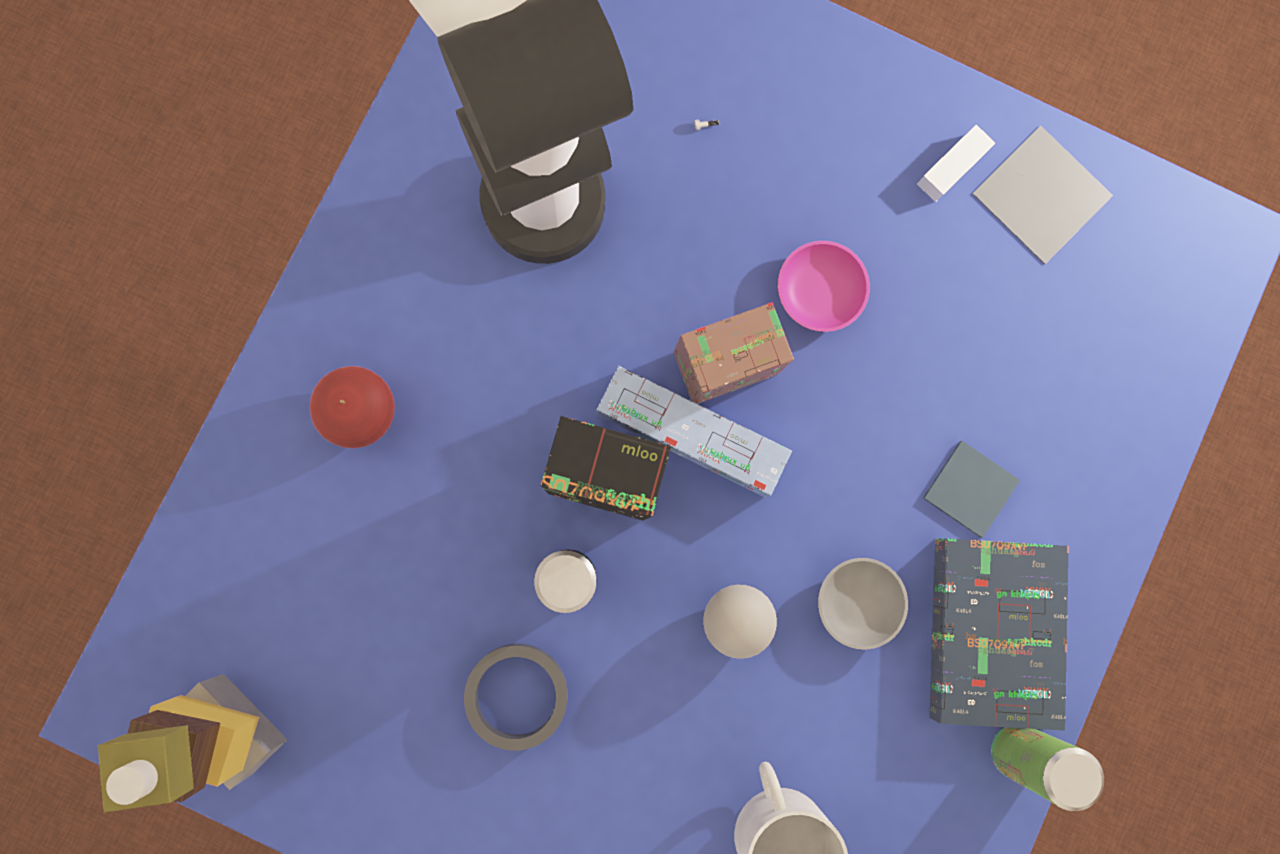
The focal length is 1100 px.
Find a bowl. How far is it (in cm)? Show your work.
Pixel: (823, 286)
Edge pixels: (778, 286), (869, 286)
Apparent span = 869 - 778 = 91 px
Actual span ≈ 9.1 cm
Depth = focal length × actual span / apparent span = 1100 × 9.1 / 91 = 110.0 cm
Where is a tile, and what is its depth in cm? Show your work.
Pixel: (971, 489)
Edge pixels: (941, 469), (1001, 509)
Apparent span = √((1001 - 941)² + (509 - 469)²) = 72 px
Actual span ≈ 7.1 cm
Depth = focal length × actual span / apparent span = 1100 × 7.1 / 72 = 108.5 cm
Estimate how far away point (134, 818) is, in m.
1.908
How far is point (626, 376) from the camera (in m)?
1.059
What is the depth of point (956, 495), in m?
1.092
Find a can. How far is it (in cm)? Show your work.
Pixel: (565, 581)
Edge pixels: (565, 550), (565, 612)
Apparent span = 612 - 550 = 62 px
Actual span ≈ 5.3 cm
Depth = focal length × actual span / apparent span = 1100 × 5.3 / 62 = 94.0 cm
